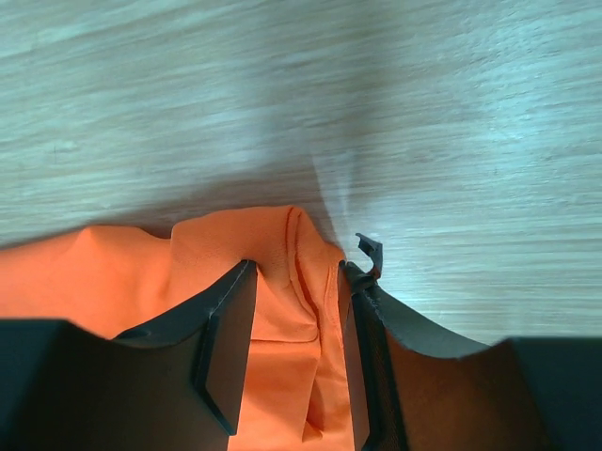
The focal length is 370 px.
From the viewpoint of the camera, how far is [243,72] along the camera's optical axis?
0.14 meters

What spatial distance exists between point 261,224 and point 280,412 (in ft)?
0.47

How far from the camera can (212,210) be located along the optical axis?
18.3 centimetres

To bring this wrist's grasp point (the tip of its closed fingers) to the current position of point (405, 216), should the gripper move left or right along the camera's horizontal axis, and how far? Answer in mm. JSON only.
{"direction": "right", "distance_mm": 48}

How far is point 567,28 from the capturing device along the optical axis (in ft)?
0.36

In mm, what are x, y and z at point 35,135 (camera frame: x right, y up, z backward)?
(-131, 44, -179)

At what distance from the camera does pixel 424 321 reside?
0.09 meters

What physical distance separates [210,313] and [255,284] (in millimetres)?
59

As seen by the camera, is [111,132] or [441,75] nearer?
[441,75]

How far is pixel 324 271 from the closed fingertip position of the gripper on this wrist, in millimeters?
30

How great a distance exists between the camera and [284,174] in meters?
0.16

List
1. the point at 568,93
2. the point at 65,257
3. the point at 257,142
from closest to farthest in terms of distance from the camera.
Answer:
1. the point at 568,93
2. the point at 257,142
3. the point at 65,257

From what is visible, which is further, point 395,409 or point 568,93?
point 568,93

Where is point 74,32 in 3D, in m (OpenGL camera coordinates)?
(-0.090, 0.076, -0.144)

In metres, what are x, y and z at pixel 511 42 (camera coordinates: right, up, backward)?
(0.066, 0.058, -0.115)

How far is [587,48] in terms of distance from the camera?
112mm

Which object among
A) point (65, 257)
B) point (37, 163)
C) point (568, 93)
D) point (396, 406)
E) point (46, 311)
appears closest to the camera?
point (396, 406)

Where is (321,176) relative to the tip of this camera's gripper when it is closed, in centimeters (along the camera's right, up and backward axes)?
(1.1, 3.9, -0.9)

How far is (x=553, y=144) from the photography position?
0.13 metres

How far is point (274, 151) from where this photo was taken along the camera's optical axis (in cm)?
15.6

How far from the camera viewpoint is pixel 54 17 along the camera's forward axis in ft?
0.47

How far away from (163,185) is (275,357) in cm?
11.9

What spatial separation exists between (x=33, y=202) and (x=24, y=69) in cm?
8.1

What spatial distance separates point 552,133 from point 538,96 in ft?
0.05

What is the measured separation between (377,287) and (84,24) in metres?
0.15

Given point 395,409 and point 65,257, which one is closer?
point 395,409

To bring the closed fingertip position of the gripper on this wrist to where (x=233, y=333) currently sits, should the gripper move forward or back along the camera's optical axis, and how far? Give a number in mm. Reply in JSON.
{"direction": "back", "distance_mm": 48}
